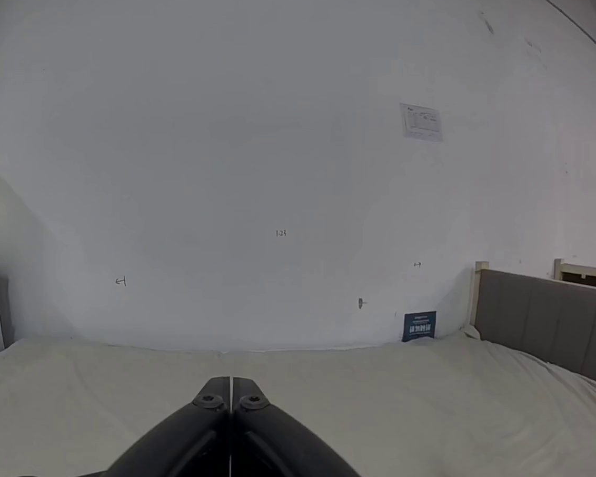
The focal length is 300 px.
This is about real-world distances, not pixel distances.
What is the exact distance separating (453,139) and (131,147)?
1449 mm

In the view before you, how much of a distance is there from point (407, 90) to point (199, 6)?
40.79 inches

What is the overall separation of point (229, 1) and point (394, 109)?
0.902 meters

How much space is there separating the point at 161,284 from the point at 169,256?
4.49 inches

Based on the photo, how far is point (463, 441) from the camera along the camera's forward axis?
520mm

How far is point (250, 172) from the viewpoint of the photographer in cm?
113.0

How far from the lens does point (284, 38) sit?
3.758 ft

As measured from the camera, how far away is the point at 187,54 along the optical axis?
42.00 inches

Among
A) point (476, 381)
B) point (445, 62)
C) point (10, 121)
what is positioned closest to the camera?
point (476, 381)

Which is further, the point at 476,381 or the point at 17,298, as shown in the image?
the point at 17,298

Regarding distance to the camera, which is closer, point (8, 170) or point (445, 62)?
point (8, 170)

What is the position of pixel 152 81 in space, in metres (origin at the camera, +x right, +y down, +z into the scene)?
(-0.575, -0.673, 1.043)

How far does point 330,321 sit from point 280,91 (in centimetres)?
96.3

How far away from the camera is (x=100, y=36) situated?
0.980 meters

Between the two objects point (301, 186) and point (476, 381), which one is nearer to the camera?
point (476, 381)

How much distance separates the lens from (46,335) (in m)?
0.958

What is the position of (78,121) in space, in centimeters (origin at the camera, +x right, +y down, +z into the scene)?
(-91.1, -52.2, 98.2)

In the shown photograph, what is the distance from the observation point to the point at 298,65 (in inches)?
45.67

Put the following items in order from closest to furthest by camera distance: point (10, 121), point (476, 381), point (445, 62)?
point (476, 381), point (10, 121), point (445, 62)

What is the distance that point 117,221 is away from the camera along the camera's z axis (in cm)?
103.0

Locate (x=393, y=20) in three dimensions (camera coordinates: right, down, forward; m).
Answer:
(0.545, -1.102, 1.252)

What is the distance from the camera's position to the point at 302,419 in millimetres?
642

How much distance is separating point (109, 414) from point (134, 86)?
47.79 inches
